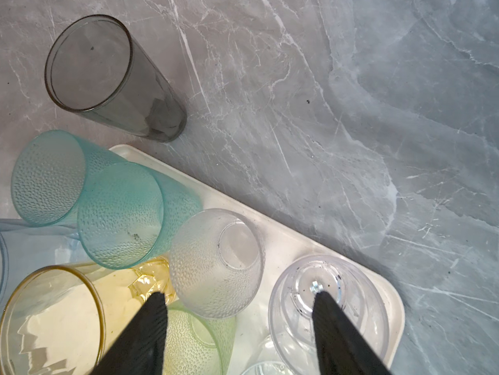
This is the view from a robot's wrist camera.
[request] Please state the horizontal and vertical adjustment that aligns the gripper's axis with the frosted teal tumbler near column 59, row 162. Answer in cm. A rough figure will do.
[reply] 16cm to the left / 2cm down
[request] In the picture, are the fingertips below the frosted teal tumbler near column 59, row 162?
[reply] yes
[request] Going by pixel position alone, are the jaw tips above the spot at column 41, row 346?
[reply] yes
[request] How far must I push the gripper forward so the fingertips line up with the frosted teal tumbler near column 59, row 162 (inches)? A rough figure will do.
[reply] 6in
